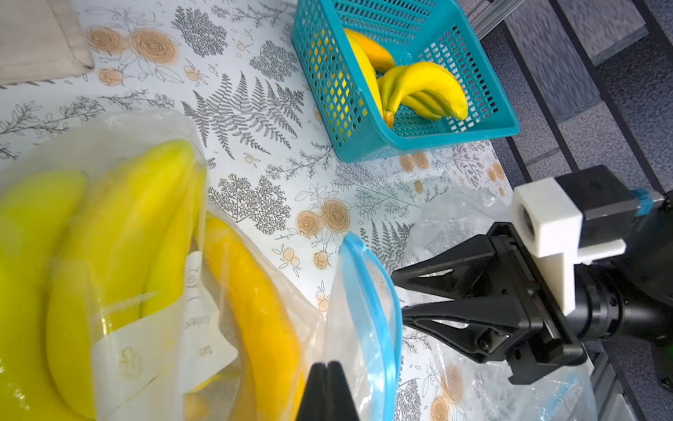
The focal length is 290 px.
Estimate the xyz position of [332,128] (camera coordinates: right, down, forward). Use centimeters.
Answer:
(-0.6, -9.6, 37.0)

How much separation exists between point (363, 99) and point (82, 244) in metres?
0.24

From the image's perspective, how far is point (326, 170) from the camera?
366 millimetres

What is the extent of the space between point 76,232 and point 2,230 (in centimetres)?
2.5

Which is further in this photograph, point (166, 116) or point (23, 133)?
point (166, 116)

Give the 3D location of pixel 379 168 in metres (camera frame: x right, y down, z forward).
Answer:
(0.061, -0.057, 0.427)

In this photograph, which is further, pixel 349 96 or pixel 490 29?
pixel 490 29

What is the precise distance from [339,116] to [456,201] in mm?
257

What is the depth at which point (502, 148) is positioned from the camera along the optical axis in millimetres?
739

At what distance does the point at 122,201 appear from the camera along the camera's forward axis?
148 millimetres

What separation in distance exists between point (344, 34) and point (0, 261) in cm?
29.8

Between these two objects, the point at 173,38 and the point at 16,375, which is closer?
the point at 16,375

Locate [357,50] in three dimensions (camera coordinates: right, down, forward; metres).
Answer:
(0.025, -0.190, 0.377)

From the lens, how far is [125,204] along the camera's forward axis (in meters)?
0.15

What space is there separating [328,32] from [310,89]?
0.09m

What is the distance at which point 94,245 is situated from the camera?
13.7cm

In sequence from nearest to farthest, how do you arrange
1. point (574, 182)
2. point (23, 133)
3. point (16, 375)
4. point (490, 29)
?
point (16, 375), point (574, 182), point (23, 133), point (490, 29)

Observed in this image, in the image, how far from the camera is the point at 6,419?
11.0 centimetres

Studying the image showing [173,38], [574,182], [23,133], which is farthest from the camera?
[173,38]

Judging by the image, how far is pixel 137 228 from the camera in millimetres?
150

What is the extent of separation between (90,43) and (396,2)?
412 mm

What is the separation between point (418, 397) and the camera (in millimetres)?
333

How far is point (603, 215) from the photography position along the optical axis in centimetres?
16.5
